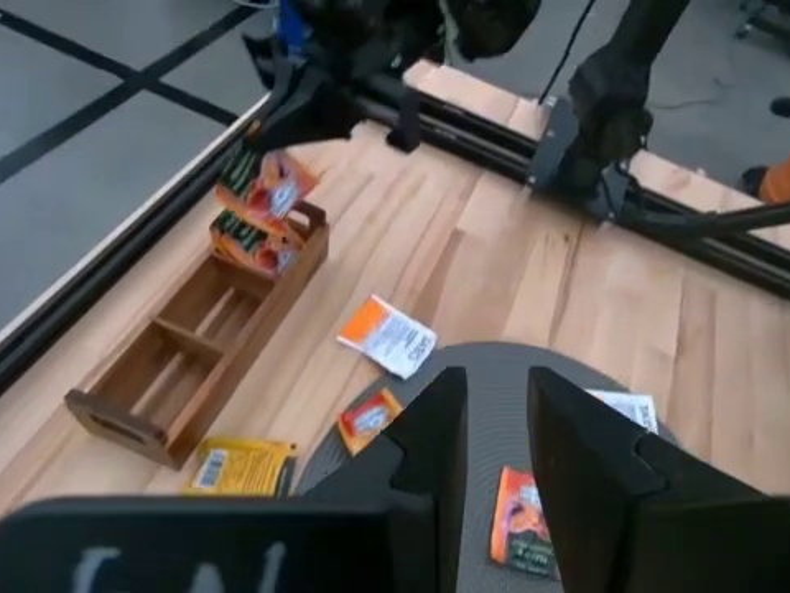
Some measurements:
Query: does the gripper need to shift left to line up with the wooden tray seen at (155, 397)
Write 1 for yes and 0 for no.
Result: 1
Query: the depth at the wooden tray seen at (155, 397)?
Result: 417 millimetres
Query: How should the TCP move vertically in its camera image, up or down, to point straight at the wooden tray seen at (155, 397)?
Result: down
